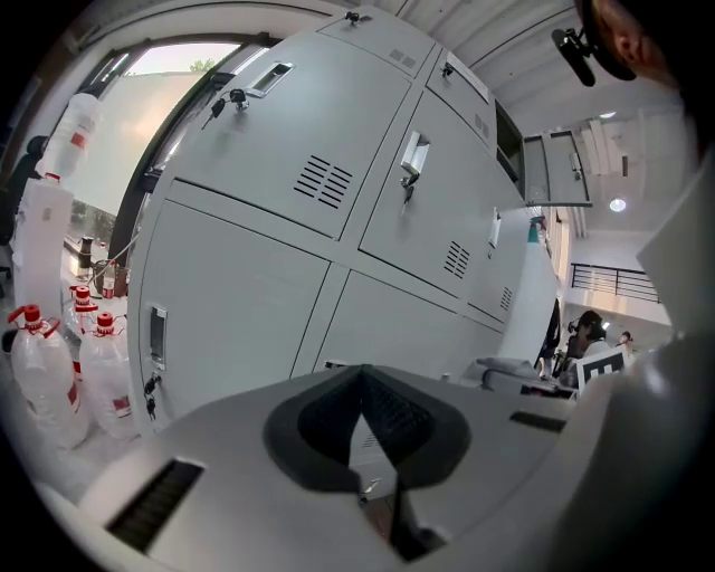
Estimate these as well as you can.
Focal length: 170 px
* **the spot at (217,391) distance from viewpoint:** 7.5 inches.
* **the spot at (261,200) depth value:** 7.3 inches.
* **3D dist the spot at (311,320) to the spot at (261,200):** 6.9 inches.
* **the spot at (298,372) distance from lens:** 9.3 inches.
* **the spot at (275,208) ↔ the spot at (298,372) distance:** 9.4 inches.
* **foreground pick, the spot at (430,313) vs the spot at (311,320):** The spot at (311,320).
* **true distance the spot at (430,313) to the spot at (217,391):** 15.5 inches.
